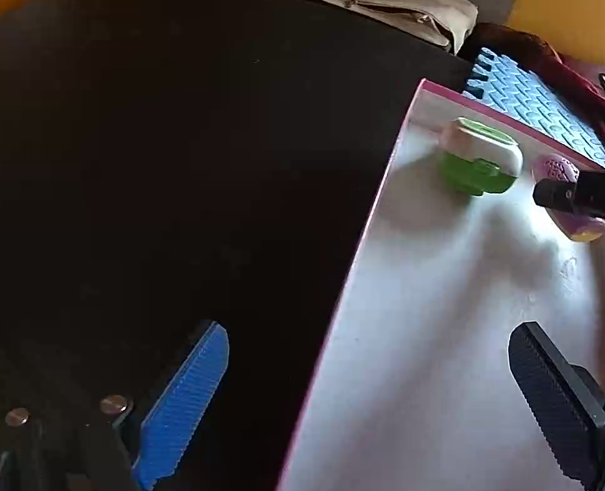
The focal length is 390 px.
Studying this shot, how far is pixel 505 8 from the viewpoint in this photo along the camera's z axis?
0.744 metres

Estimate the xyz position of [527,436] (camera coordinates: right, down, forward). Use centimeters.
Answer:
(10.4, 9.7, 14.7)

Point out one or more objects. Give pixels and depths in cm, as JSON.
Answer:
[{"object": "dark table", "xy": [152, 129], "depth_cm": 27.6}, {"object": "egg", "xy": [557, 170], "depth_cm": 21.2}, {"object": "box", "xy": [432, 321], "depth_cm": 18.1}]

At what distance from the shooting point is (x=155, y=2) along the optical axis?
433 millimetres

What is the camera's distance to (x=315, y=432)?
5.68 inches

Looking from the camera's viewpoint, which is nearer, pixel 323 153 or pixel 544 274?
pixel 544 274

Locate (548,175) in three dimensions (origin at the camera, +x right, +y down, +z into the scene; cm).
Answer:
(16.5, -4.6, 21.8)

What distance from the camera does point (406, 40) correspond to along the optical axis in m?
0.433

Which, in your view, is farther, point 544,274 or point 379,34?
point 379,34

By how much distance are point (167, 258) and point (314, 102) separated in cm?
18.7

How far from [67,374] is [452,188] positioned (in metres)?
0.260

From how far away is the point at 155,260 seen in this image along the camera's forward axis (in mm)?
212

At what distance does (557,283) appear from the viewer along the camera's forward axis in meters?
0.206

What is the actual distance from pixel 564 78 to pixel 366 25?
0.291 m

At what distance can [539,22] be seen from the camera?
0.721 m

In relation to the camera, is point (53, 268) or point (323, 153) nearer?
point (53, 268)

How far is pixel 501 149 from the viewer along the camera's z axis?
0.196 metres

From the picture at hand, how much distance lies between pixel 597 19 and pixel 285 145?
0.975 m
